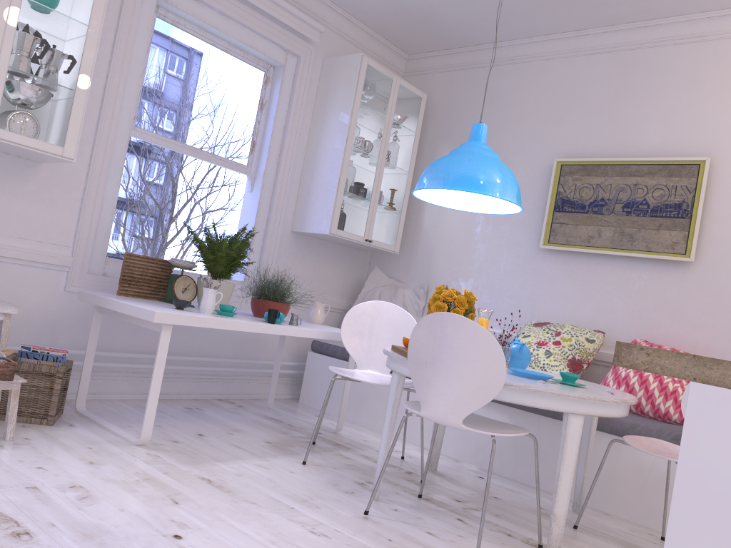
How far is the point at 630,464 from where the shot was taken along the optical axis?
313 cm

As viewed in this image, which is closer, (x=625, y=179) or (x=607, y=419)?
(x=607, y=419)

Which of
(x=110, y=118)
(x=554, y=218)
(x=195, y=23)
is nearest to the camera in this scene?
(x=110, y=118)

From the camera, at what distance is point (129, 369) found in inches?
151

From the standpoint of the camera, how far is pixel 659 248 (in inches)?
151

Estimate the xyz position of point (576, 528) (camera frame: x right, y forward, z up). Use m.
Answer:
(0.94, 2.81, -1.13)

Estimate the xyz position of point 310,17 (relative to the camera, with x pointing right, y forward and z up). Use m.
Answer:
(-0.39, 4.42, 1.79)

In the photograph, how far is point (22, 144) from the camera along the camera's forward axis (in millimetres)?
2869

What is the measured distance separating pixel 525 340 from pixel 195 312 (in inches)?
79.8

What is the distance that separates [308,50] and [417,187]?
2.00 m

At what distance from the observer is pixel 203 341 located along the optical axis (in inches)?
165

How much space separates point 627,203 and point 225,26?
111 inches

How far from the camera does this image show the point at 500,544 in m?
2.44

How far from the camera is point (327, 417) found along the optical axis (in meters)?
4.29

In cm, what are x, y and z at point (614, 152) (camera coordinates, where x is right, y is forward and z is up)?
(164, 417, 80)

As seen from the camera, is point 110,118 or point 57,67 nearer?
point 57,67

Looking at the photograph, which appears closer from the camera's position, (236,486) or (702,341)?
(236,486)

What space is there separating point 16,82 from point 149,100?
111 centimetres

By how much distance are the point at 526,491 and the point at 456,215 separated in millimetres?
2257

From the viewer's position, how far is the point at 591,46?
4376 millimetres

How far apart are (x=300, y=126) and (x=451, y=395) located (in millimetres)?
2865

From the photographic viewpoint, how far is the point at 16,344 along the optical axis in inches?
131

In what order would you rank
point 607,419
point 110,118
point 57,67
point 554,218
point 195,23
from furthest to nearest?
point 554,218 > point 195,23 > point 110,118 > point 607,419 > point 57,67
